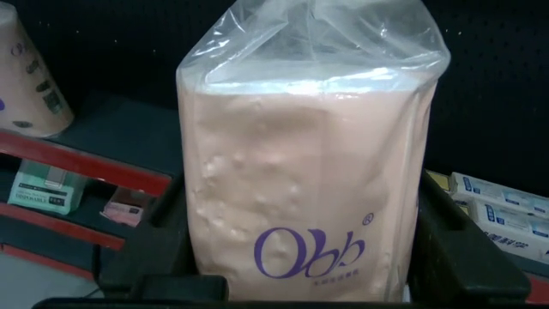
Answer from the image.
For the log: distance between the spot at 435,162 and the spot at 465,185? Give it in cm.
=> 13.5
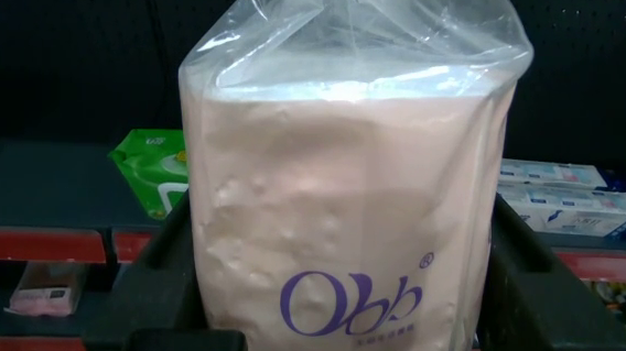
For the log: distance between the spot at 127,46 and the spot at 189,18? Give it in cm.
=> 11.1
